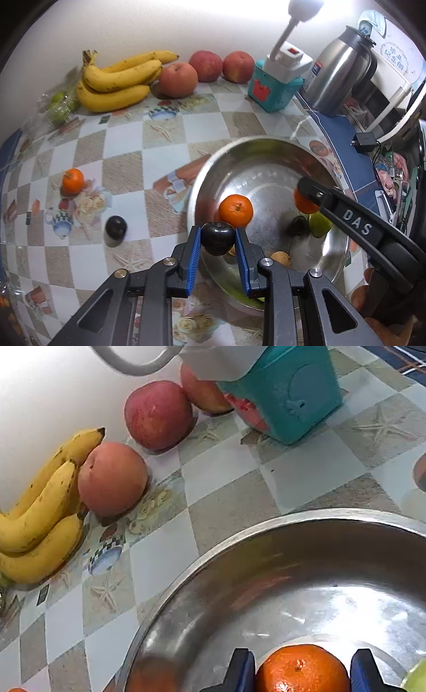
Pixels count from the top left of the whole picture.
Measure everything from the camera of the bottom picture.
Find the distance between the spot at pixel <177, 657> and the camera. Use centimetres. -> 20.6 centimetres, roughly.
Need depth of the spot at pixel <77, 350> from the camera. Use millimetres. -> I'd say 369 millimetres.
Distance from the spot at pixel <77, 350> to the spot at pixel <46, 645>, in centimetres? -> Somewhere around 32.9 centimetres.
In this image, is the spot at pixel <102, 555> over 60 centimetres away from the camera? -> No
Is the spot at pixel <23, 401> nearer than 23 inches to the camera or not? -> Yes
